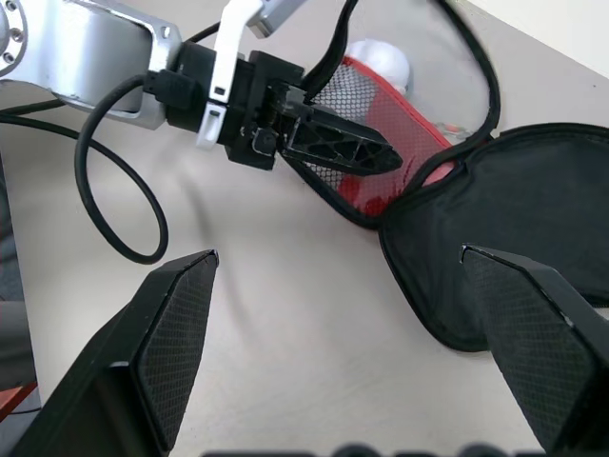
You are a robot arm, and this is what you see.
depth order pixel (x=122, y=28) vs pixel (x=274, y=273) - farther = pixel (x=274, y=273)
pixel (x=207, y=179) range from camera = 0.312 m
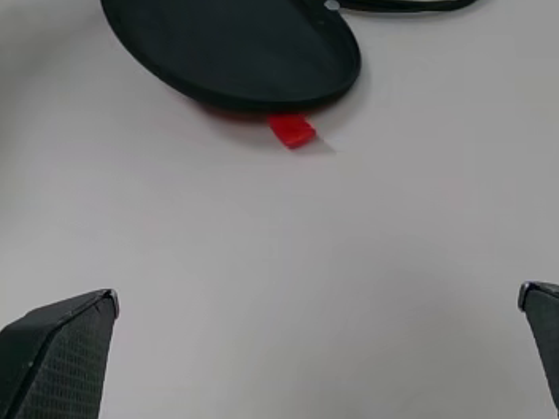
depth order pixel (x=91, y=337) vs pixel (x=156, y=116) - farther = pixel (x=156, y=116)
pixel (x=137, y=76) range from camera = 0.428 m
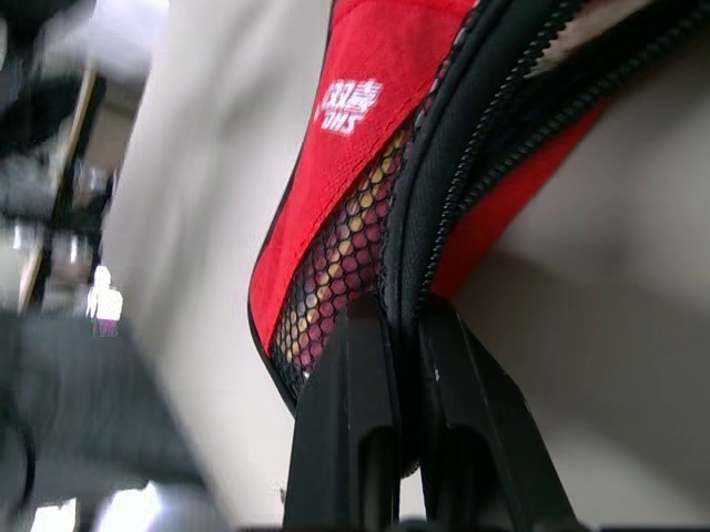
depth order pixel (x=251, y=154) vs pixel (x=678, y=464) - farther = pixel (x=251, y=154)
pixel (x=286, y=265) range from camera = 0.121 m
